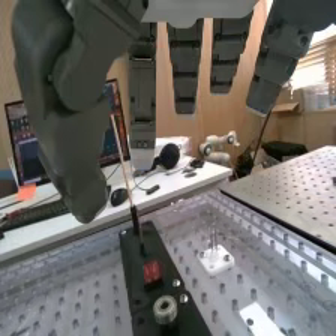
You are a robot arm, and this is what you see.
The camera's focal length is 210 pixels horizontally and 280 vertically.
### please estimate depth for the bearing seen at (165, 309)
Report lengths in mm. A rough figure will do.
209 mm

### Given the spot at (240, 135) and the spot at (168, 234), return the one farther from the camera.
the spot at (240, 135)

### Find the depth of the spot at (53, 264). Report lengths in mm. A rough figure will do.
368 mm

